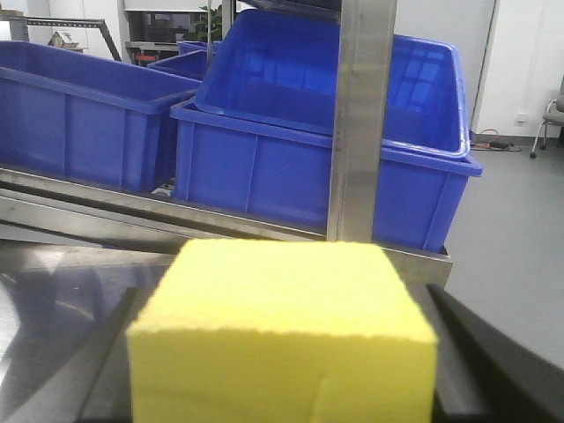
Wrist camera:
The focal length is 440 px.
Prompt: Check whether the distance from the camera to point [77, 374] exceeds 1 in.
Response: yes

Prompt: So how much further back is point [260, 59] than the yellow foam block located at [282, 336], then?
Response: 33.6 in

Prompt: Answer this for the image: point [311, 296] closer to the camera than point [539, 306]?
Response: yes

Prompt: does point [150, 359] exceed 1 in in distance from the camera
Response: yes

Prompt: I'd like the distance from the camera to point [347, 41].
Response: 20.4 in

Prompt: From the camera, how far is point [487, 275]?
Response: 81.3 in

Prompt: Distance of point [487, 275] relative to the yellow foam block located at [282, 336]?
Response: 88.7 in

